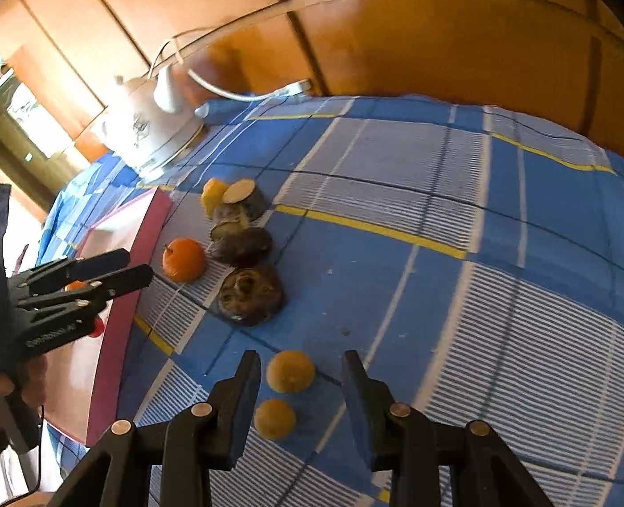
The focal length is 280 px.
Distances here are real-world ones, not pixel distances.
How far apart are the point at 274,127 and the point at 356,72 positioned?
0.475ft

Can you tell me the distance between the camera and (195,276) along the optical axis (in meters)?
0.218

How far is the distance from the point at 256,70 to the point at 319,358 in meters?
0.454

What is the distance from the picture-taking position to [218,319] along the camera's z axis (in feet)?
0.648

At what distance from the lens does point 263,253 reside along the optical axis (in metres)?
0.197

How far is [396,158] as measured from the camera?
0.238 m

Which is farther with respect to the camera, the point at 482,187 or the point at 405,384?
the point at 482,187

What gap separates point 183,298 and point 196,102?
1.612ft

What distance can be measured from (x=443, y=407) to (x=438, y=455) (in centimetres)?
7.2

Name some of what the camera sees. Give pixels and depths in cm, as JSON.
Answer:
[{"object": "orange", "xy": [183, 259], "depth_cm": 20.7}, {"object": "tray", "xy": [127, 312], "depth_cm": 21.8}]

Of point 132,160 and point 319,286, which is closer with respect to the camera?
point 319,286

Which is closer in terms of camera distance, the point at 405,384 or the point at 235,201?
the point at 405,384

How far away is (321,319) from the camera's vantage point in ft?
0.574

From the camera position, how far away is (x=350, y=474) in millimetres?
112

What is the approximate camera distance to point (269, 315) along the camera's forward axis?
0.177 m

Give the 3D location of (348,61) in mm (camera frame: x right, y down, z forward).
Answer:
(54, -274, 317)

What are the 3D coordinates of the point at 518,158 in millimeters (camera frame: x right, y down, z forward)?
(196, -97, 196)

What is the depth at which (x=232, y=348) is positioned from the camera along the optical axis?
7.10 inches
